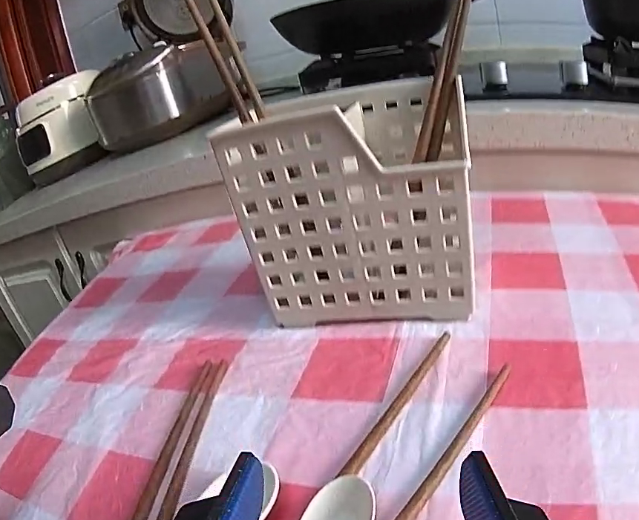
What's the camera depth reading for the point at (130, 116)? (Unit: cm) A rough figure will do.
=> About 80 cm.
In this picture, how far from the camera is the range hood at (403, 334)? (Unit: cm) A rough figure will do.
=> I'd need a view that shows the range hood, and this one doesn't.
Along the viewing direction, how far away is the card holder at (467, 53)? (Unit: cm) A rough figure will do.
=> This photo doesn't show any card holder.
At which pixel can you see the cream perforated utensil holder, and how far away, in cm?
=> (357, 218), 28 cm
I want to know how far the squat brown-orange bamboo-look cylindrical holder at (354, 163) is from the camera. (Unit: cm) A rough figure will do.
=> No squat brown-orange bamboo-look cylindrical holder in view, so I can't say.
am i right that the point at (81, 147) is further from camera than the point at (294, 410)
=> Yes.
